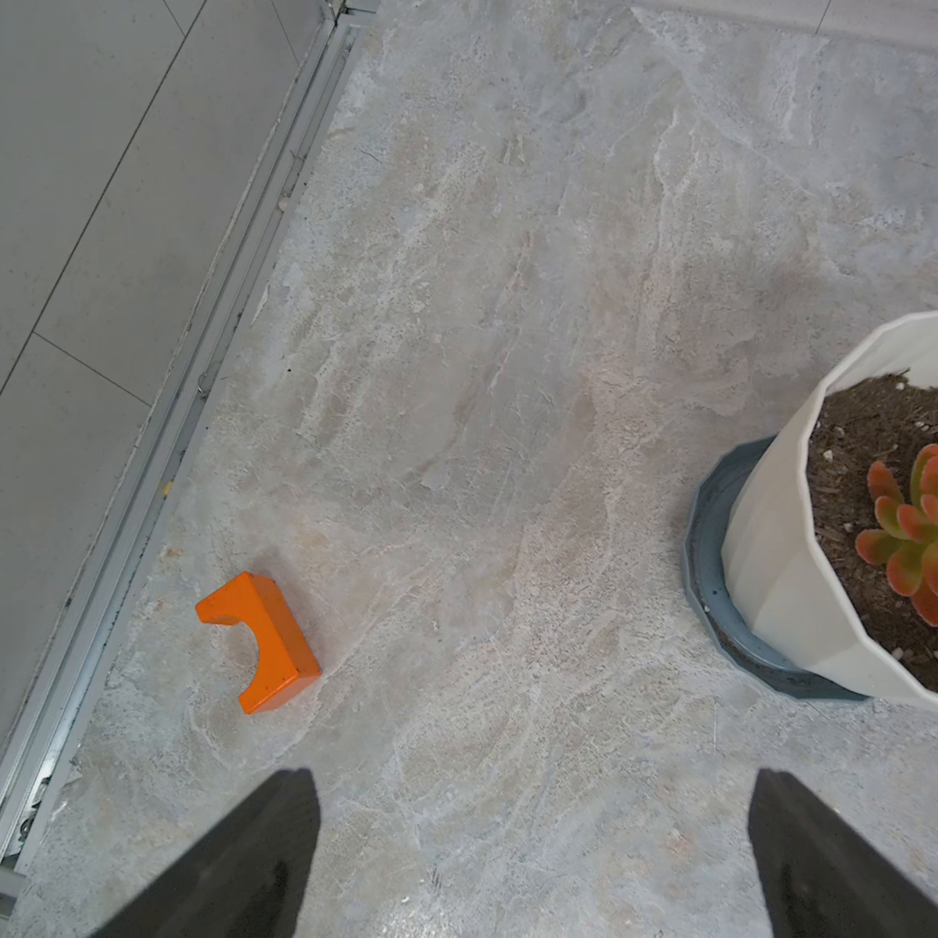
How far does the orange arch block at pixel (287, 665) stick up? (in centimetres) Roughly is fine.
3 cm

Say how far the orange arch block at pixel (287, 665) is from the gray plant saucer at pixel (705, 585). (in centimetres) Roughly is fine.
22 cm

